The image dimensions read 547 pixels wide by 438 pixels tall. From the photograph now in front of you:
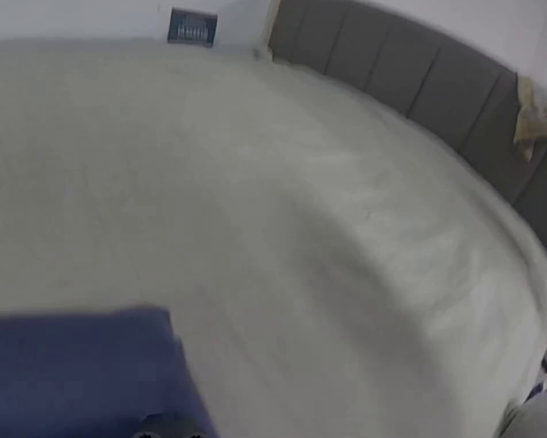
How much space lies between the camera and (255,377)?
17.0 centimetres

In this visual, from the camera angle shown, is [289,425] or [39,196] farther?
[39,196]

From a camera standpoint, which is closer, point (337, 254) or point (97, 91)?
point (337, 254)

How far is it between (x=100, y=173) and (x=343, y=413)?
25.9 centimetres

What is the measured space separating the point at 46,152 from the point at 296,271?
245 millimetres

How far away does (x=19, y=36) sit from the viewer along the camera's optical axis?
26.51 inches

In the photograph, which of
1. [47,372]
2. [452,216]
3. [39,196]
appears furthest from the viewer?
[452,216]

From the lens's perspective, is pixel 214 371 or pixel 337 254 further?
pixel 337 254

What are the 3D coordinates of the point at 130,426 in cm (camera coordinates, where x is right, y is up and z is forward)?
(-5.8, -9.1, 11.3)

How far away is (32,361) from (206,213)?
175 millimetres

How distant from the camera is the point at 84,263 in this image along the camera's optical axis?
0.18m

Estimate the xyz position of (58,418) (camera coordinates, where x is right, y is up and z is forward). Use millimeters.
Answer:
(-87, -84, 98)

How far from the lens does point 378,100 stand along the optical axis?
2.715ft

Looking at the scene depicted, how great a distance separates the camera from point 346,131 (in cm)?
58.2

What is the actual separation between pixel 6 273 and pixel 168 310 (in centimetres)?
10.3

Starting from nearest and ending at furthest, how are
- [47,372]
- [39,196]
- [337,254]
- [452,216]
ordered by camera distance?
[47,372] → [39,196] → [337,254] → [452,216]

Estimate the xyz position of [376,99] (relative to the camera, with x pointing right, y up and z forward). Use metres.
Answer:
(0.283, 0.316, 0.833)

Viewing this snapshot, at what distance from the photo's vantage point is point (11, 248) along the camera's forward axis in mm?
159

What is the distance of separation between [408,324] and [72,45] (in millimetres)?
863

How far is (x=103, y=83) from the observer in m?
0.42

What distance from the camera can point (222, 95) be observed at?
51.6 cm

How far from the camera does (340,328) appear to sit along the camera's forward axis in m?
0.23

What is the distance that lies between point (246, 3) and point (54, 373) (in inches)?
51.36
